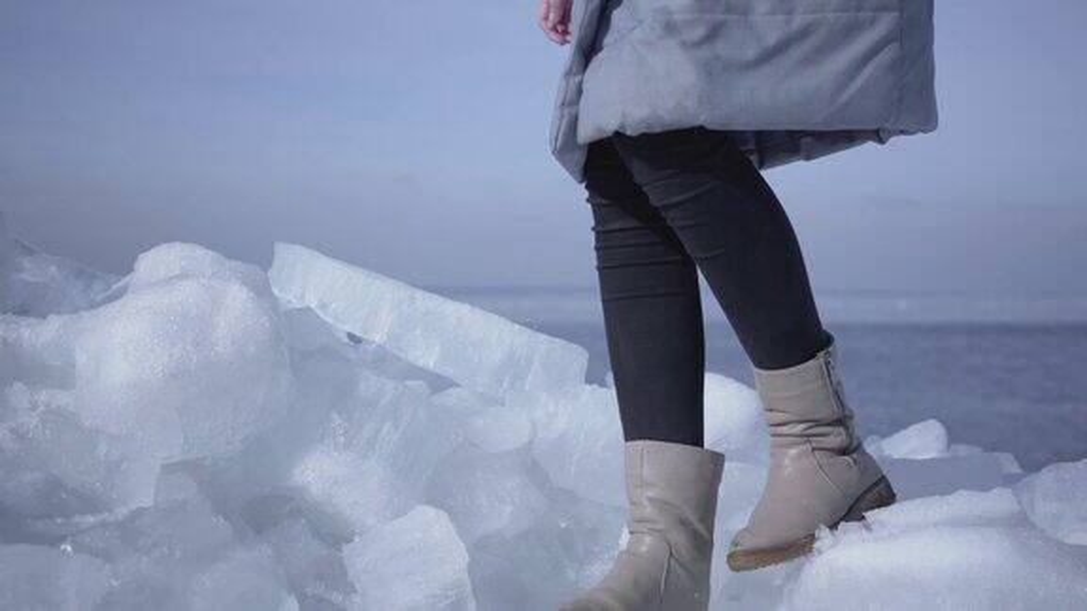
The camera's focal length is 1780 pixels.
shallower of the point at (778, 259) and the point at (555, 455): point at (778, 259)
depth reading for the boot sole seen at (808, 542) (feet): 6.3
spatial distance the black legging seen at (665, 259) to the point at (555, 455) (feet): 1.8
